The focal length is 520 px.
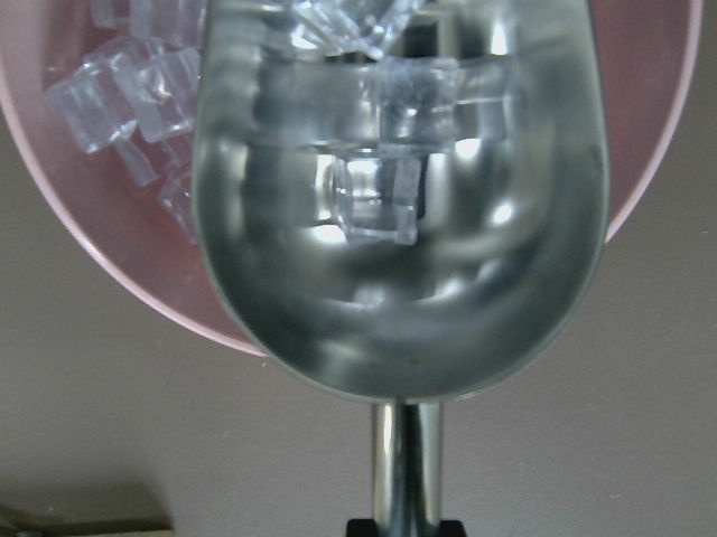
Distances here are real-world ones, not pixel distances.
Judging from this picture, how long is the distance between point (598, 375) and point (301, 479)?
162 mm

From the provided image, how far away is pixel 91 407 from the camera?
0.782 feet

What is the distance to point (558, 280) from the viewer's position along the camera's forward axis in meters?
0.134

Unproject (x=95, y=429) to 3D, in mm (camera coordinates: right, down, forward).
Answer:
(-122, 75, 239)

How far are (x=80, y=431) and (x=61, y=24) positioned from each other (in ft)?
0.569

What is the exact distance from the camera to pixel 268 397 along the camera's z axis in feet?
0.816

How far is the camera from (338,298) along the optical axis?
0.443ft

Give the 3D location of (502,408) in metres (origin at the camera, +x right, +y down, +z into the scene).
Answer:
(0.073, 0.073, 0.266)

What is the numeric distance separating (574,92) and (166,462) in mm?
231

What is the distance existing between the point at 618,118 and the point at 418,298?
0.111 m

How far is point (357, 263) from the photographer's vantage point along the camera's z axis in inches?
5.42

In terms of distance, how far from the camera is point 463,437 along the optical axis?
0.867ft

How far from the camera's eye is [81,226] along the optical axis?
158 mm

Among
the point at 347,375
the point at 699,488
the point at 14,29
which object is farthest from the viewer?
the point at 699,488

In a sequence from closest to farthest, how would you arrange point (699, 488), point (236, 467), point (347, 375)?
point (347, 375)
point (236, 467)
point (699, 488)

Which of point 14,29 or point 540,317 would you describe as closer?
point 540,317

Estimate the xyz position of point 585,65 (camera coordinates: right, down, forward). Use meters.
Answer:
(0.061, -0.055, 0.141)

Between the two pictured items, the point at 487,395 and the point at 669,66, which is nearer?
the point at 669,66

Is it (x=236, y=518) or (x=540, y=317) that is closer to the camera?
(x=540, y=317)

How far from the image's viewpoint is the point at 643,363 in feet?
0.898

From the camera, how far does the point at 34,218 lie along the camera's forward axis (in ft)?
0.744

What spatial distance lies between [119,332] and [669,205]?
27.8 cm

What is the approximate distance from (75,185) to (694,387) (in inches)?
12.12
